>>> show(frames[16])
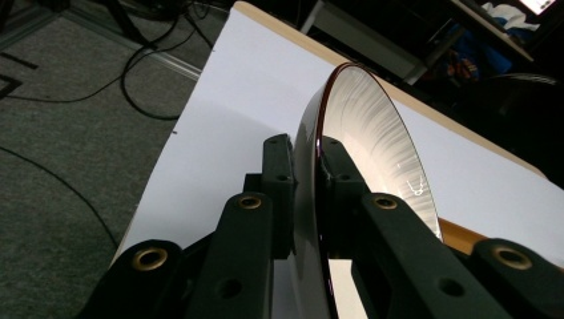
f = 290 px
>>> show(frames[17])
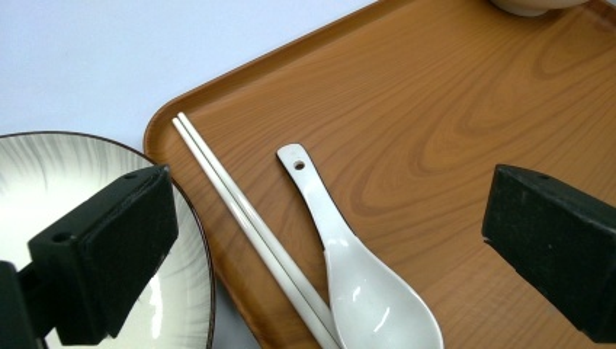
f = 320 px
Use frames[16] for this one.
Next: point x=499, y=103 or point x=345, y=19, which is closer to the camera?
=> Point x=499, y=103 is closer.
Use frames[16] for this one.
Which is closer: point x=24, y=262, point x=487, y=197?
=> Point x=487, y=197 is closer.
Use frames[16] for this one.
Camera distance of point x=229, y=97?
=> Maybe 260 millimetres.
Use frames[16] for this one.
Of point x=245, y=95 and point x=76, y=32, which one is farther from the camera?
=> It's point x=76, y=32.
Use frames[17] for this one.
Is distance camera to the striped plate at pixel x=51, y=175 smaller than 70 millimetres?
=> no
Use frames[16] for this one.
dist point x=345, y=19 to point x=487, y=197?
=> 1423 millimetres
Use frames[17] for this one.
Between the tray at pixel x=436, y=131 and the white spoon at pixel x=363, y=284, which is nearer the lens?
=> The white spoon is closer to the camera.
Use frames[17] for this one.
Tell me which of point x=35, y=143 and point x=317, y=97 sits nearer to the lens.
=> Point x=35, y=143 is nearer.
